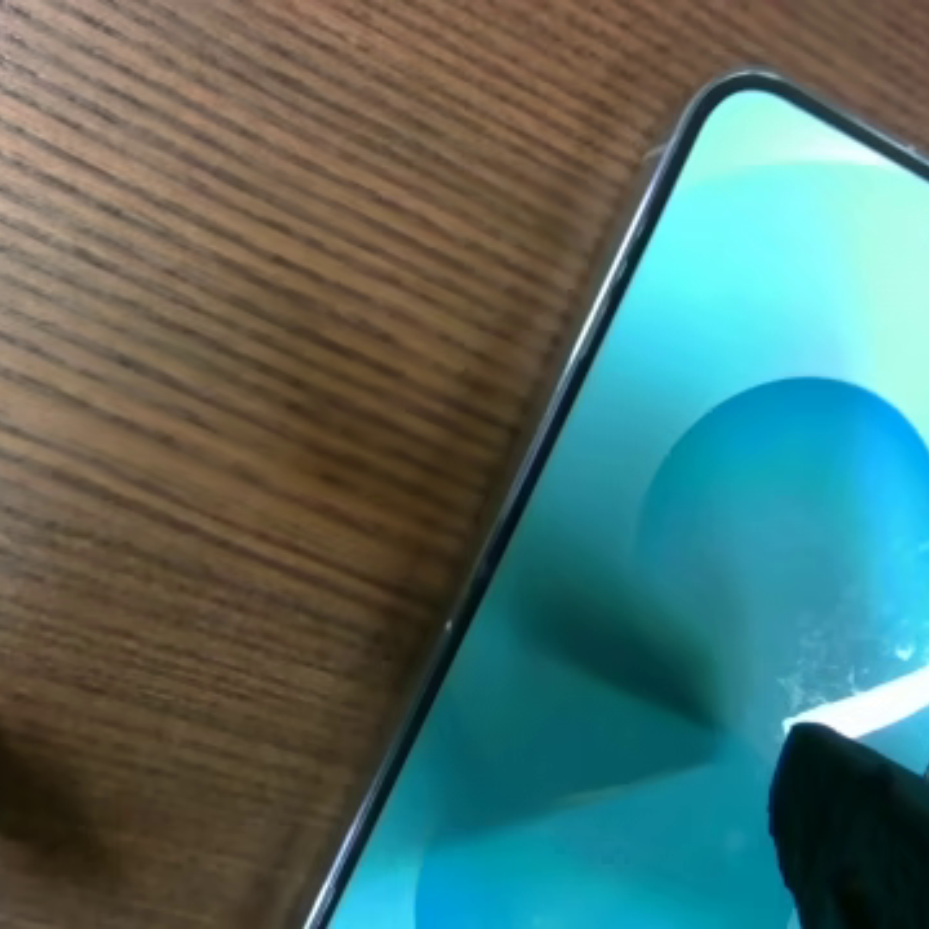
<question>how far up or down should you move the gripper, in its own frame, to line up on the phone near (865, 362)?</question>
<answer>up: 4.0 cm</answer>
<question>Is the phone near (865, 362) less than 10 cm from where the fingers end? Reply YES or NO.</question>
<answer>YES</answer>
